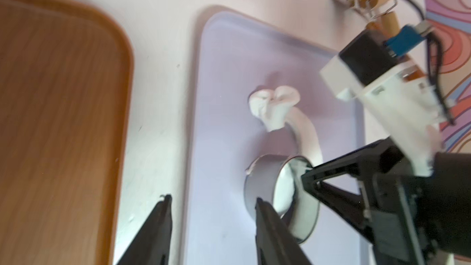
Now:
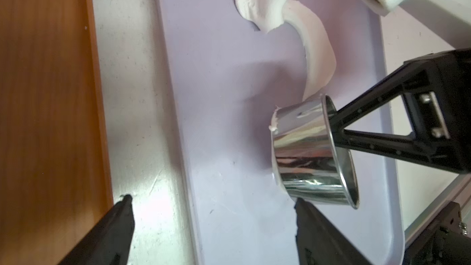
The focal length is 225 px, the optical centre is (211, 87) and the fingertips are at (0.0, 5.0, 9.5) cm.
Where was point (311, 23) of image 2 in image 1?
[306, 128]
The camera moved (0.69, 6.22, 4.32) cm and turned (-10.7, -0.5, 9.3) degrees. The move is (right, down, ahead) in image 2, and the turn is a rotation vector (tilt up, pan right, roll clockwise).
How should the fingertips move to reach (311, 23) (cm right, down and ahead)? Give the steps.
In image 1: (306, 128)
Lens distortion: small, but non-square pixels can throw off triangulation
Depth ~ 21.5 cm
Right of the camera ~ 9.5 cm
Down from the camera ~ -5.7 cm
Offset = (right, down, depth) - fingertips = (9.5, -5.7, 21.5) - (0.0, 5.0, 9.5) = (9.5, -10.7, 12.0) cm
Would the fingertips close on that exact spot? no
